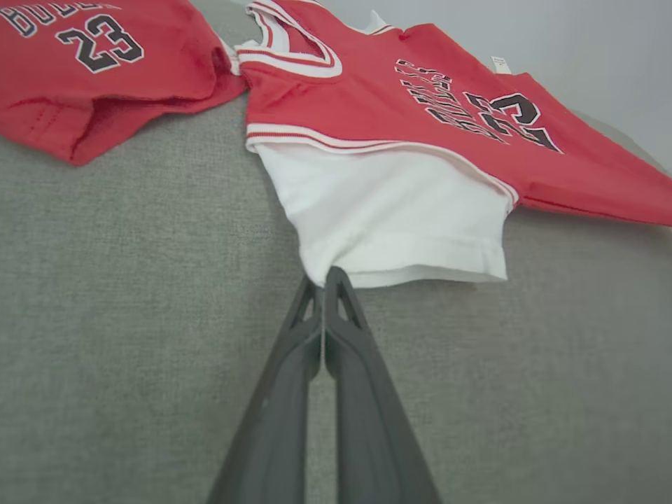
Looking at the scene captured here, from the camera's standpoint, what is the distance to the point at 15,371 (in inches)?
3.91

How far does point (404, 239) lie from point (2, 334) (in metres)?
0.151

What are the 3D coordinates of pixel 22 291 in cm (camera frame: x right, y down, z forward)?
(-10.7, 1.4, 10.9)

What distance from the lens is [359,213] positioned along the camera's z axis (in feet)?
0.503

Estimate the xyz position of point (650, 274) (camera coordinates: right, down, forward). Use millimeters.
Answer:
(250, 18, 276)

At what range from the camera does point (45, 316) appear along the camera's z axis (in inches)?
4.26

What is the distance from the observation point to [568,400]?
0.623 feet

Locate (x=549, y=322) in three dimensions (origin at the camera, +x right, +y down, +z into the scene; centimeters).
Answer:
(12.3, 4.1, 20.3)

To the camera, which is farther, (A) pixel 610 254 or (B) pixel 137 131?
(A) pixel 610 254

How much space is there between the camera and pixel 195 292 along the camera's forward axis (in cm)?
13.1

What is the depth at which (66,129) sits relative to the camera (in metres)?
0.131

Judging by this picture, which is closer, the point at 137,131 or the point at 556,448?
the point at 137,131

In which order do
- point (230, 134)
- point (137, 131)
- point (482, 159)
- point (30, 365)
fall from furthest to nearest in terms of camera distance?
point (482, 159) → point (230, 134) → point (137, 131) → point (30, 365)

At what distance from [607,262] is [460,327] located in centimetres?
16.4

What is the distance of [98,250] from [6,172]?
51 mm

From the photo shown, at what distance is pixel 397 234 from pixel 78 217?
132mm

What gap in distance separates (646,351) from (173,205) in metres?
0.304

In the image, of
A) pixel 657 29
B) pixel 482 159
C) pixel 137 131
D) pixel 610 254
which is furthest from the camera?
pixel 657 29

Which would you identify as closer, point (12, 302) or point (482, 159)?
point (12, 302)

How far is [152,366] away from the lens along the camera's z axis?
11.6cm

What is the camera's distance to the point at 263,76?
0.198 metres

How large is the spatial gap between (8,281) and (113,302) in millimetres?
35

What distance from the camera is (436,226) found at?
165 mm
